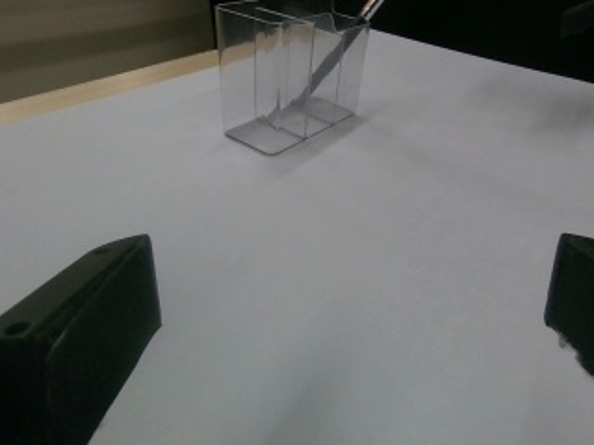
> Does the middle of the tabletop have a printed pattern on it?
No, it's plain
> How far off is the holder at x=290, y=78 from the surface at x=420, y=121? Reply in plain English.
The straight-line distance between the surface at x=420, y=121 and the holder at x=290, y=78 is 6.3 inches.
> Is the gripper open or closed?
Open
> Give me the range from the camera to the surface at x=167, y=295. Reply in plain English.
Relative to the camera, the surface at x=167, y=295 sits at a depth of 8.3 inches.
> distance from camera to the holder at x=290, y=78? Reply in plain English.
Along the camera's viewing axis, the holder at x=290, y=78 is 11.7 inches out.
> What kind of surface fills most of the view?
A plain white tabletop
